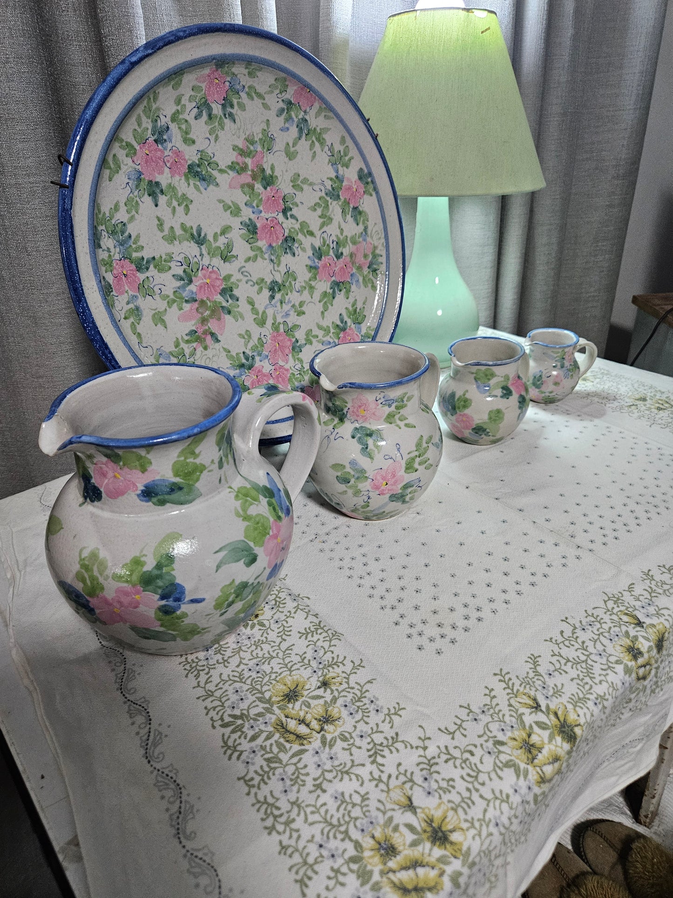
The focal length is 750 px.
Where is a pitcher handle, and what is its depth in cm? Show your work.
Pixel: (299, 442)
Endpoints: (242, 395), (309, 469)
Apparent span = √((309 − 242)² + (469 − 395)²) = 100 px
True span ≈ 6.9 cm
Depth = focal length × true span / apparent span = 750 × 6.9 / 100 = 51.8 cm
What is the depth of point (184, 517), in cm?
45.3
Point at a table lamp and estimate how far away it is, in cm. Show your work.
Pixel: (446, 149)
Endpoints: (440, 362), (449, 9)
Apparent span = √((449 − 440)² + (362 − 9)²) = 353 px
True span ≈ 36.1 cm
Depth = focal length × true span / apparent span = 750 × 36.1 / 353 = 76.7 cm
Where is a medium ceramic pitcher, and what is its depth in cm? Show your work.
Pixel: (171, 502)
Endpoints: (147, 650), (193, 367)
Apparent span = √((193 − 147)² + (650 − 367)²) = 287 px
True span ≈ 17.6 cm
Depth = focal length × true span / apparent span = 750 × 17.6 / 287 = 46.0 cm
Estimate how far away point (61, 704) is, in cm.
48.9
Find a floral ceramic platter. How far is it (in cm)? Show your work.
Pixel: (228, 211)
Endpoints: (146, 46), (307, 380)
Apparent span = √((307 − 146)² + (380 − 46)²) = 371 px
True span ≈ 32.2 cm
Depth = focal length × true span / apparent span = 750 × 32.2 / 371 = 65.1 cm
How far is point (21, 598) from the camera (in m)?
0.57
